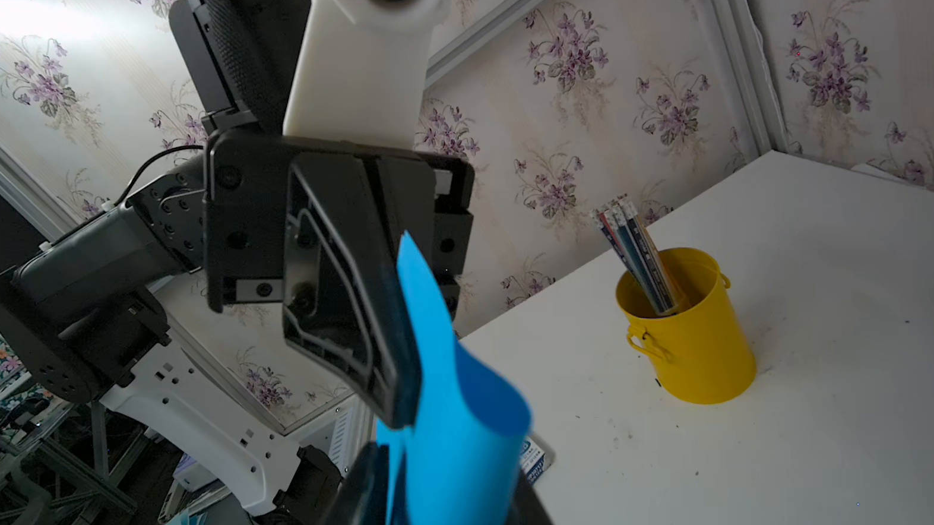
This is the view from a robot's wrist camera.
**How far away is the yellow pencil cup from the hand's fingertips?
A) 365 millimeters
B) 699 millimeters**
A)

